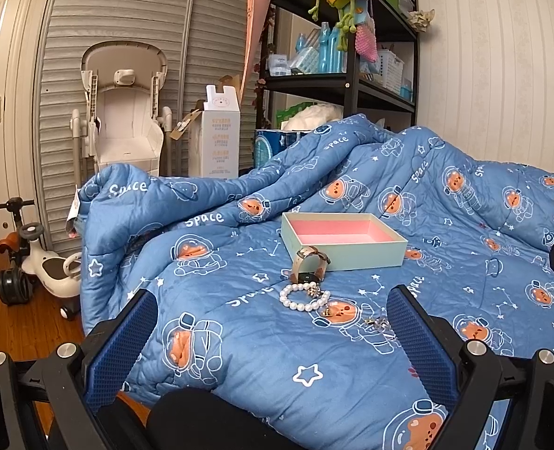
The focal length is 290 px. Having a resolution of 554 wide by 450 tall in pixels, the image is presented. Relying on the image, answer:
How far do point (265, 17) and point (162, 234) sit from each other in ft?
3.382

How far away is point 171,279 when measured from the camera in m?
0.379

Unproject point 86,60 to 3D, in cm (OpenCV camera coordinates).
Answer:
(-93.6, -78.7, 100.1)

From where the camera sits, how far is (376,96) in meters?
1.054

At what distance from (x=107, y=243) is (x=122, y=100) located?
4.012ft

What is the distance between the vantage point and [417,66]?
135.0cm

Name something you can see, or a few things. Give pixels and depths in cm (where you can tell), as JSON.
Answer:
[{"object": "blue space-print quilt", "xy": [226, 312], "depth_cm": 32.0}, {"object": "white pearl bracelet", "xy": [303, 297]}, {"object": "ride-on toy", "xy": [34, 266], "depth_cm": 103.9}, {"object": "watch", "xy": [311, 266]}, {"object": "folded high chair", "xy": [123, 121], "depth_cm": 130.1}]

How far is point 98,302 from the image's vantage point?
370 millimetres

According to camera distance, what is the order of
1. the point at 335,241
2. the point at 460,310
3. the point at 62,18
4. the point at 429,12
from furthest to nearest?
the point at 429,12 > the point at 62,18 > the point at 335,241 > the point at 460,310

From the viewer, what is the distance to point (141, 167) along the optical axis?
1263 millimetres

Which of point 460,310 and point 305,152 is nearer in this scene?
point 460,310

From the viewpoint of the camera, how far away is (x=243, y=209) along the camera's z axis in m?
0.587

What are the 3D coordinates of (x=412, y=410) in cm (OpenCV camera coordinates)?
(12.0, 16.7, 19.7)

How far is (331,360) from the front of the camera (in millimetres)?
260

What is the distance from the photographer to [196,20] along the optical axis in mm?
1427

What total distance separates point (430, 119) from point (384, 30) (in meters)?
0.586

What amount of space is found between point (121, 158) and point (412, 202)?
1217 millimetres

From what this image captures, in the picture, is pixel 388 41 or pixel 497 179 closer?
pixel 497 179
